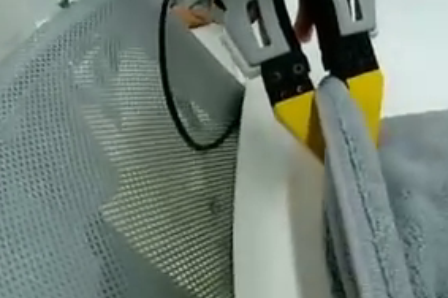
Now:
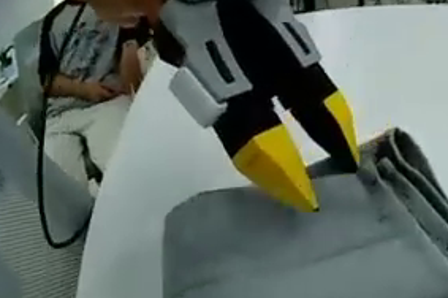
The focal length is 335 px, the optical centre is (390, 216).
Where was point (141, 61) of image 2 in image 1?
out of view
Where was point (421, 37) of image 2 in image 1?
out of view
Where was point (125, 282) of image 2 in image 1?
hidden
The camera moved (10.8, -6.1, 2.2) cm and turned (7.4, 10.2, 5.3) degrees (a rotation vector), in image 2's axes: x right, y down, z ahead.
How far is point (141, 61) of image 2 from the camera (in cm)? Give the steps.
Same point in image 1: out of view, so can't triangulate
Depth ≈ 76.8 cm
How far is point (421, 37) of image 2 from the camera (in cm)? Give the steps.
Same point in image 1: out of view, so can't triangulate
Depth ≈ 52.9 cm
